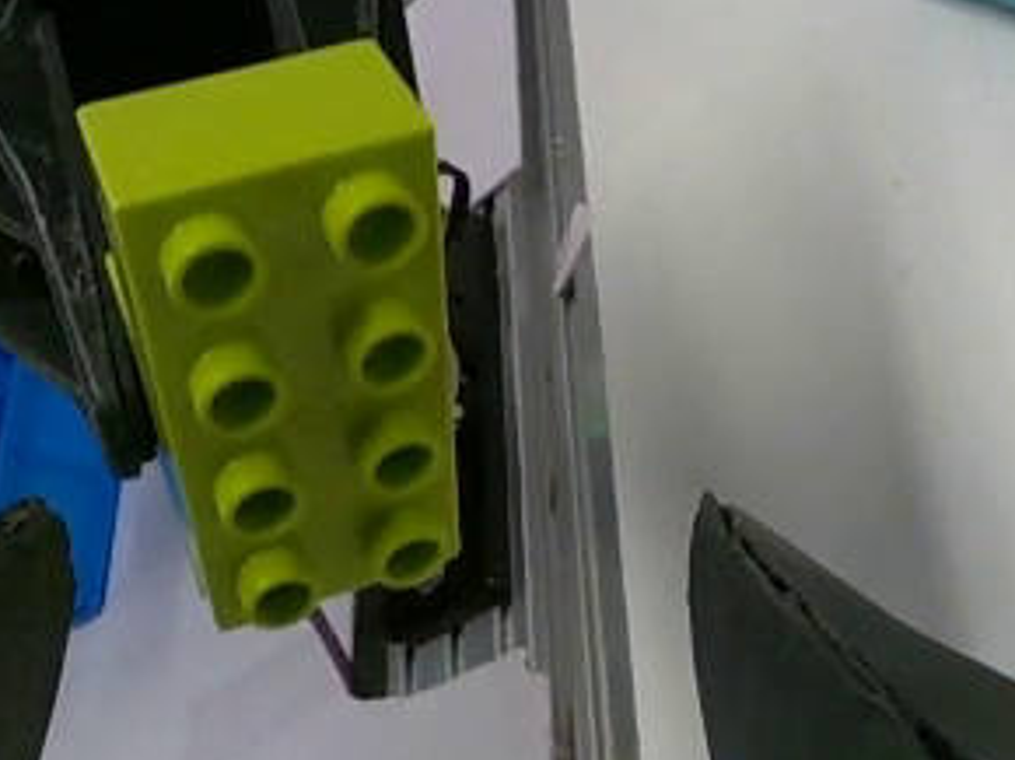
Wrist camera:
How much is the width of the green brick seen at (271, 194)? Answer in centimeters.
3 centimeters.
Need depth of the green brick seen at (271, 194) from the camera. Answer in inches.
5 inches.
